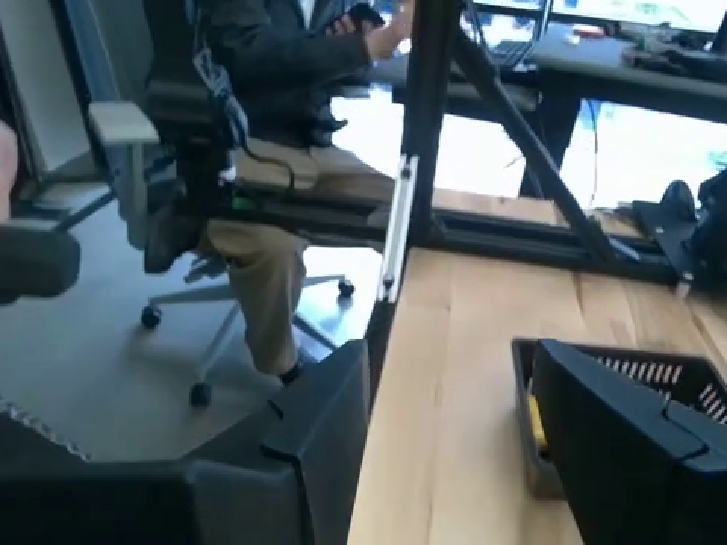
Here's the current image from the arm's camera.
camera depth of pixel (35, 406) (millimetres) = 1409
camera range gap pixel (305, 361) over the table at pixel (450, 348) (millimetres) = 996
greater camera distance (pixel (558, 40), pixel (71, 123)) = pixel (71, 123)
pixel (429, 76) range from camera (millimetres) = 460
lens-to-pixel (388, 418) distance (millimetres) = 363
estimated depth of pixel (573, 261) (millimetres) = 538
